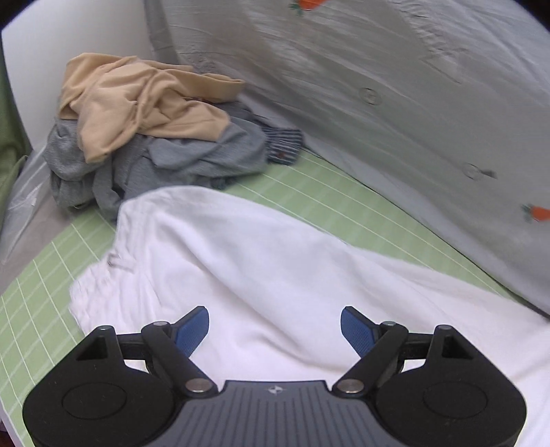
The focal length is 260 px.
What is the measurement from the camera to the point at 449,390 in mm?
48

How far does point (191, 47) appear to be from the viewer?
1.412 ft

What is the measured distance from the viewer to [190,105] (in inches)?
13.32

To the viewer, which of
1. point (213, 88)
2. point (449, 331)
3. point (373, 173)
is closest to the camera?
point (449, 331)

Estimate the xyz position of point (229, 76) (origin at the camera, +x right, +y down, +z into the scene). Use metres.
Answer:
(-0.098, -0.381, 0.464)

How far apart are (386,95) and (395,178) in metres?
0.144

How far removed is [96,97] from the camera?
224mm

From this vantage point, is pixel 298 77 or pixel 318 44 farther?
pixel 298 77

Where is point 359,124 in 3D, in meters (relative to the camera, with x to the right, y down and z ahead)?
(0.138, -0.201, 0.363)

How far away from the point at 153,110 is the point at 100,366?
0.353 m

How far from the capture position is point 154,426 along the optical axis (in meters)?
0.042

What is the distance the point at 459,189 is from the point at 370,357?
1.223ft

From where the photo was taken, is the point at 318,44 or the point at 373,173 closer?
the point at 318,44

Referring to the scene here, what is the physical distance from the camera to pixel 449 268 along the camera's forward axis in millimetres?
328

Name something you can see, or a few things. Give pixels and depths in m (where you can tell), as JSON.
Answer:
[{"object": "white garment", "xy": [260, 275]}, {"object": "grey sheet", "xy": [413, 104], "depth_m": 0.275}]

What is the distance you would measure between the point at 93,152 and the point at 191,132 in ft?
0.484

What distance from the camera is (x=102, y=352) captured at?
2.95 inches

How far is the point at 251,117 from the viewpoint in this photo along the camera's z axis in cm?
46.6
